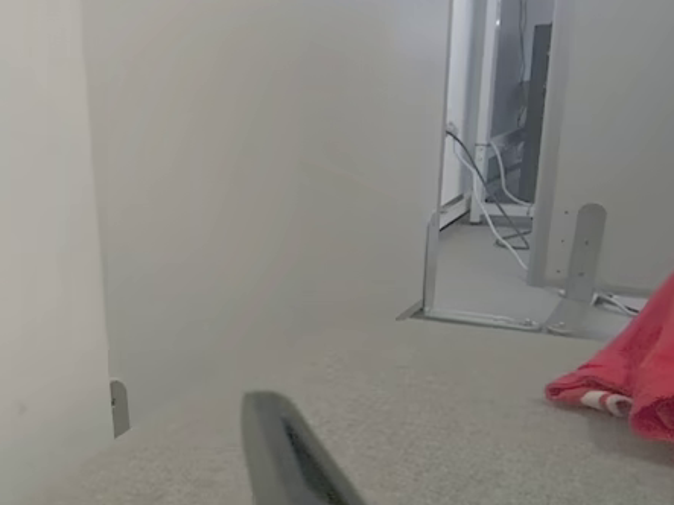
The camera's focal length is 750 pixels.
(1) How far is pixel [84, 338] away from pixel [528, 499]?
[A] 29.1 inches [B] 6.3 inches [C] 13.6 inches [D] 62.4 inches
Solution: C
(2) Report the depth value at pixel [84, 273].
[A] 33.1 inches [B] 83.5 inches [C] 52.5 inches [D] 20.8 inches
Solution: D
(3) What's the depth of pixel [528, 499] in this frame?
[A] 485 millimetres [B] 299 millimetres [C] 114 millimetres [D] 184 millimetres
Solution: B
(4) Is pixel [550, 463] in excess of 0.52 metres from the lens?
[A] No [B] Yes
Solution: A
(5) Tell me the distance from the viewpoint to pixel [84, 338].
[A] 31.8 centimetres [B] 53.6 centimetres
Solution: B
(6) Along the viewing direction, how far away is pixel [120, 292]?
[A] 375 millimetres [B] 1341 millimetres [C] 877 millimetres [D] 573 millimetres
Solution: D
